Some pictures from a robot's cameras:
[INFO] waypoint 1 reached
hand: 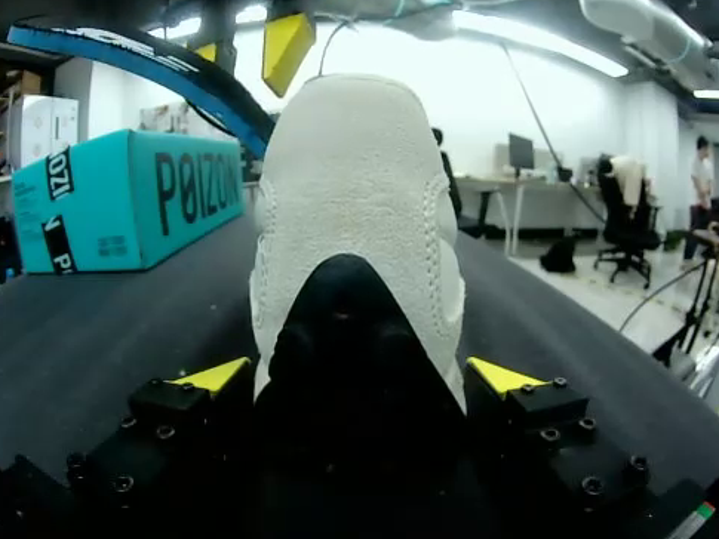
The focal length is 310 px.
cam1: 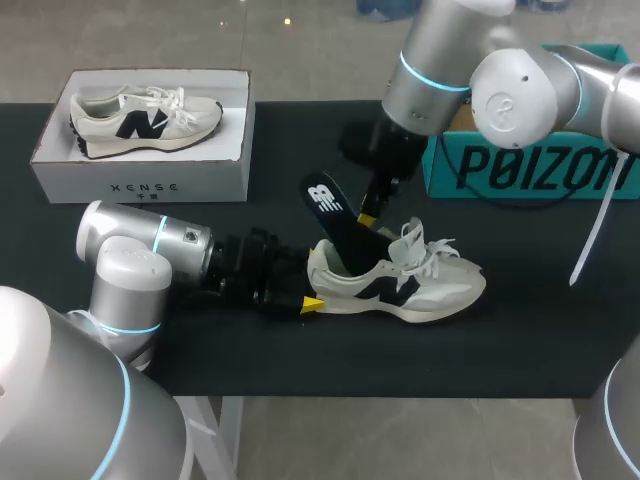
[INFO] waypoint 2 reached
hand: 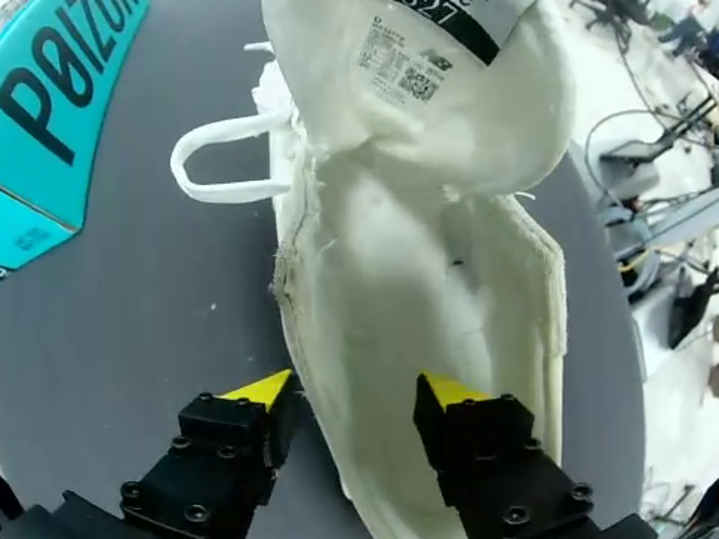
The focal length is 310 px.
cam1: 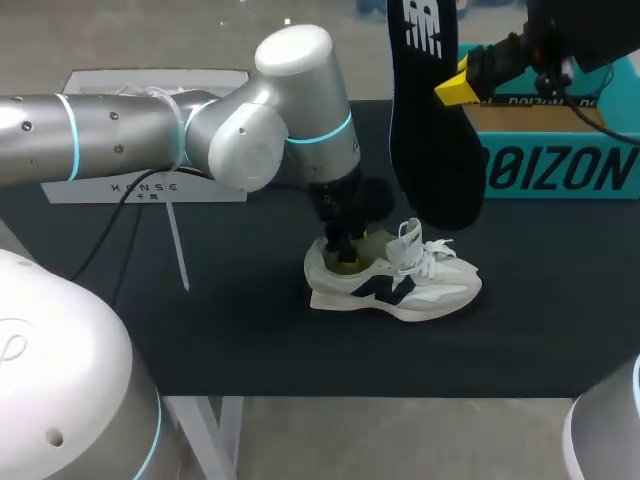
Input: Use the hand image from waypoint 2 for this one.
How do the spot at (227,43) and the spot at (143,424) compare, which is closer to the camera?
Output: spot at (143,424)
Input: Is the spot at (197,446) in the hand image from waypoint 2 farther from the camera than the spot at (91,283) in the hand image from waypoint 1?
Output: No.
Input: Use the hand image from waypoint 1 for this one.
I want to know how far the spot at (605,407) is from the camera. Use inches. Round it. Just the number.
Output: 4
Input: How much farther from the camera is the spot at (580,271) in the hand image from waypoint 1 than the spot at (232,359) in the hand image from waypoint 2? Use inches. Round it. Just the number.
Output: 86
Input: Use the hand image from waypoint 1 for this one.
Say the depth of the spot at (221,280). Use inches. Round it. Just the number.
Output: 11
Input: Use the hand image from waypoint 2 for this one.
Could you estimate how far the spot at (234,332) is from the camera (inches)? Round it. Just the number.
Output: 7
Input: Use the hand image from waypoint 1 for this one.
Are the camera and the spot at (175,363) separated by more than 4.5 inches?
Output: Yes.
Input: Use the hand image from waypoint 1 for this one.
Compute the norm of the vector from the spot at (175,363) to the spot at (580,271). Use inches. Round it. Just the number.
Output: 121
